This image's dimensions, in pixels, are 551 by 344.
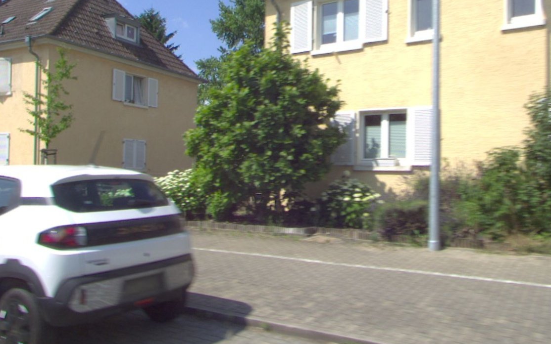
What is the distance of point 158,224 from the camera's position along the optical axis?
13.6ft

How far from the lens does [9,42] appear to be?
19.6 meters

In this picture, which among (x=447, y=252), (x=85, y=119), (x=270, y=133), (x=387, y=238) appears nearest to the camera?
(x=447, y=252)

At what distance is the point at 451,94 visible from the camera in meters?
10.7

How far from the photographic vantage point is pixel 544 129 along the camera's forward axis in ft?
26.8

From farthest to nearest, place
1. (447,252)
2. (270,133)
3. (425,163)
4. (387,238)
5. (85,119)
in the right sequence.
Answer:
1. (85,119)
2. (425,163)
3. (270,133)
4. (387,238)
5. (447,252)

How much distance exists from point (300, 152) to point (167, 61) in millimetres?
15902

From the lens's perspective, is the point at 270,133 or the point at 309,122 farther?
the point at 309,122

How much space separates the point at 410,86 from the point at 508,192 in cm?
413

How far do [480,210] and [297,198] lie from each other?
525 cm

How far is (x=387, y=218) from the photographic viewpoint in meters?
8.59

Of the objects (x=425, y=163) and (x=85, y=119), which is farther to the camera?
(x=85, y=119)

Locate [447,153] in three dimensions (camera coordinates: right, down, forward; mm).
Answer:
(3894, -407, 10750)

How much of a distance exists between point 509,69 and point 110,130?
1680cm

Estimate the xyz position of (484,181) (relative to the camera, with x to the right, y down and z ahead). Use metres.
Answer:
(3.58, 0.16, 8.15)

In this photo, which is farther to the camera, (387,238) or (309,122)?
(309,122)

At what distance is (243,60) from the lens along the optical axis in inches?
428

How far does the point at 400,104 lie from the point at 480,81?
187cm

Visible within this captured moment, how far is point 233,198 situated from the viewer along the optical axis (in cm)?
1093

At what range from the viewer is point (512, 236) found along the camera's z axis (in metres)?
8.06

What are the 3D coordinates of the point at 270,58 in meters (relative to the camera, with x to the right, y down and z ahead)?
(-0.10, -2.52, 11.12)

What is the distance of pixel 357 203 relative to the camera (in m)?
10.6

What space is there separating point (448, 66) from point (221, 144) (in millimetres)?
5327
